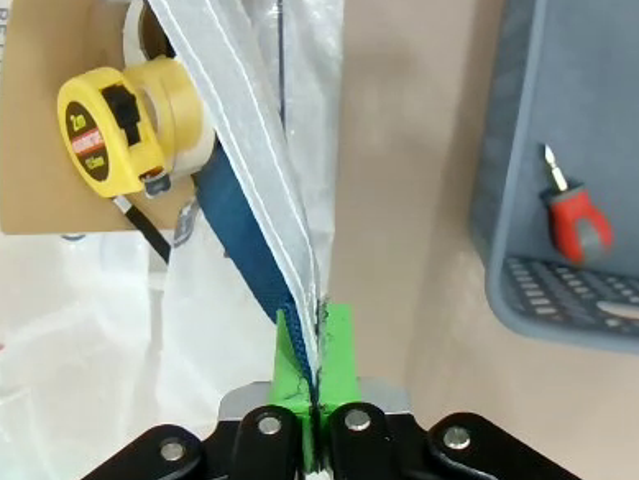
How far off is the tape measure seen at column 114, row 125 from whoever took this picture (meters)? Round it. 0.23
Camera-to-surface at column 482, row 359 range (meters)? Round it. 0.38
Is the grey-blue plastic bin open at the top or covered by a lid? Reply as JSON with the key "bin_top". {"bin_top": "open"}
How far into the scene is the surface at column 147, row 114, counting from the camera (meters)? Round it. 0.24
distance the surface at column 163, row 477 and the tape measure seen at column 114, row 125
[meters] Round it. 0.17
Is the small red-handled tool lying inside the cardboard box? No, it isn't.
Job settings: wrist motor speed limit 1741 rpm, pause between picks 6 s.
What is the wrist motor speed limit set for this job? 1741 rpm
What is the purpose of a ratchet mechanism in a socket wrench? It lets the handle swing back without turning the fastener, so you can keep tightening or loosening without lifting the tool off.
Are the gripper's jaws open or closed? Closed, pinching a strap.
